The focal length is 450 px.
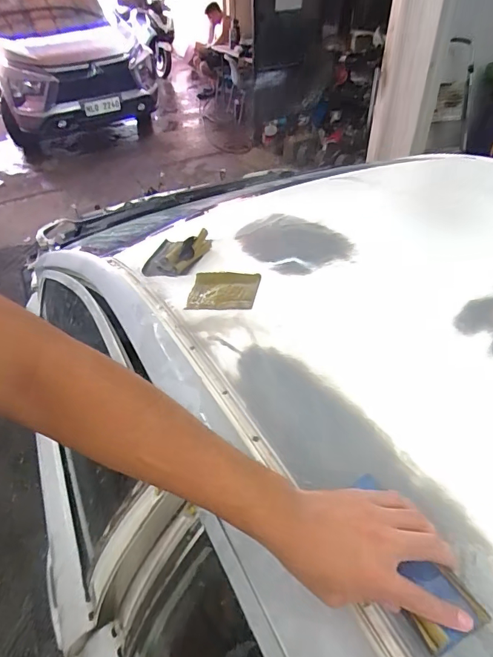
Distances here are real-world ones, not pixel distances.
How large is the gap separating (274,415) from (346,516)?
0.661 feet

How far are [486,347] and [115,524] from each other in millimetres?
579

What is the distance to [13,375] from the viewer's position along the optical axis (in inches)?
12.06

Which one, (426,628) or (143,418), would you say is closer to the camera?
(143,418)

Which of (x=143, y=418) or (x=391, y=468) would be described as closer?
(x=143, y=418)

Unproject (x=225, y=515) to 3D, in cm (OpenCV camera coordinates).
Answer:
(-1.8, 15.3, 38.4)

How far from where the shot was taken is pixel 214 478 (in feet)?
1.232

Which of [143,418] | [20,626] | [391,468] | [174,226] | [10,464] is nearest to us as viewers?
[143,418]

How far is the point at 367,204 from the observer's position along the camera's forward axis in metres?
1.042

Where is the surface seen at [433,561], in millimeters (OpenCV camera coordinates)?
(156, 193, 400)

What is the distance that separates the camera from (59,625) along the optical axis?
2.995 ft

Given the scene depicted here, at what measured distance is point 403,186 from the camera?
1.044 m

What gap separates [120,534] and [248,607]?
254mm

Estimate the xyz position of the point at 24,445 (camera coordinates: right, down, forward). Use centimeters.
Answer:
(-101.3, 53.1, 204.2)

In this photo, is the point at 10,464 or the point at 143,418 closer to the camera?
the point at 143,418

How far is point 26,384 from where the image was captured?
0.314 metres

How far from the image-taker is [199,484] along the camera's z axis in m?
0.371

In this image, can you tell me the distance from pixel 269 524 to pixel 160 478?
98 millimetres

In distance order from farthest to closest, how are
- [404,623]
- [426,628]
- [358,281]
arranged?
[358,281] → [404,623] → [426,628]

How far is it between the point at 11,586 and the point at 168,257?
1.633 meters

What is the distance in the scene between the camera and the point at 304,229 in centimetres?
89.9

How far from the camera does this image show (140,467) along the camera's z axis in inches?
14.23

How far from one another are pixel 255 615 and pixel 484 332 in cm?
45.6
